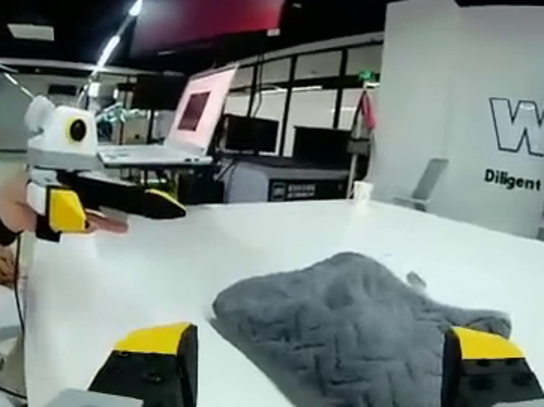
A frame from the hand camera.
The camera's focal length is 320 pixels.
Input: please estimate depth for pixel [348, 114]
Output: Looking through the camera, pixel [348, 114] is about 3921mm away.
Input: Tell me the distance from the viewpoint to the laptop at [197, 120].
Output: The estimated depth of the laptop at [197, 120] from the camera is 821mm.
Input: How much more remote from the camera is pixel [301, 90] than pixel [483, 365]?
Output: Measured from the camera, pixel [301, 90] sits behind pixel [483, 365] by 4455mm.
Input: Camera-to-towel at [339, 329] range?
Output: By my estimate, the towel at [339, 329] is 221mm from the camera.
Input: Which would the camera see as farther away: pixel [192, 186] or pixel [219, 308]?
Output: Comparing how far pixel [192, 186] and pixel [219, 308] are from the camera, the farther is pixel [192, 186].
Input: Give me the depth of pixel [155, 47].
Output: From the lens, pixel [155, 47] is about 828mm away.
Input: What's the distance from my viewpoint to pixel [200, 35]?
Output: Measured from the camera, pixel [200, 35] is 717mm away.
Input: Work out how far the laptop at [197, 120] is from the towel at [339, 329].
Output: The straight-line distance between the laptop at [197, 120] and the towel at [339, 329] is 724mm.
